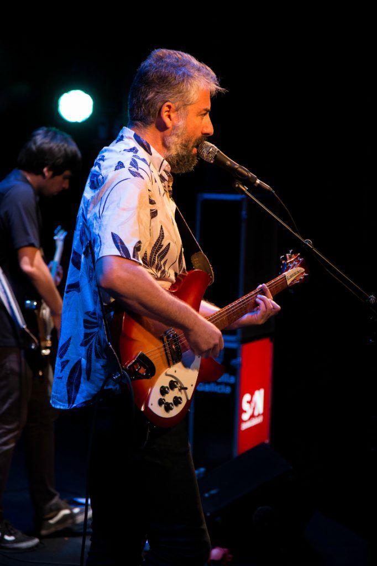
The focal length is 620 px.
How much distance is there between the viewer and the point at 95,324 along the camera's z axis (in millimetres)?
1861

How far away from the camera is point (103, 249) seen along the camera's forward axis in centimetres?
171

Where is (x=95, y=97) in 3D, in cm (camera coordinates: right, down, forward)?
(-75, -151, 503)

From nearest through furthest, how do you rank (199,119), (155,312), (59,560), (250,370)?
1. (155,312)
2. (199,119)
3. (59,560)
4. (250,370)

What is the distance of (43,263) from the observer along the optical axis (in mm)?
3236

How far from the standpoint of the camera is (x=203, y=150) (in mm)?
2219

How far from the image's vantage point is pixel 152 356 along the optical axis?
5.99 ft

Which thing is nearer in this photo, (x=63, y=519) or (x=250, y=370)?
(x=63, y=519)

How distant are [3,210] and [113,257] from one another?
67.4 inches

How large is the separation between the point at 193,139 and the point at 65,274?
413cm

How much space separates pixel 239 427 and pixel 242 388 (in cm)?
27

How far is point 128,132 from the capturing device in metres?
2.02

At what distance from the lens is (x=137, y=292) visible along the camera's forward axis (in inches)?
66.5

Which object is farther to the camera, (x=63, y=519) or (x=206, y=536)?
(x=63, y=519)

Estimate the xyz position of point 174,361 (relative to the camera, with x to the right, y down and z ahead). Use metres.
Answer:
(-0.04, 0.24, 1.90)

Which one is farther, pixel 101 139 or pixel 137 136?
pixel 101 139

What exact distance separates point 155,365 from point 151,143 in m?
0.73

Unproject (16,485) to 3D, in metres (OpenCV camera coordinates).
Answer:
(-1.18, 1.38, 4.25)

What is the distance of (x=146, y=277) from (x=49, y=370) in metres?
1.95

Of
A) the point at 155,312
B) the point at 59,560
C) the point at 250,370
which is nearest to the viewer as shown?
the point at 155,312

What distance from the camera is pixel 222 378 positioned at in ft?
14.3

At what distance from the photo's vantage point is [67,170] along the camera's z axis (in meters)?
3.57

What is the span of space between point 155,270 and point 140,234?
0.21 m
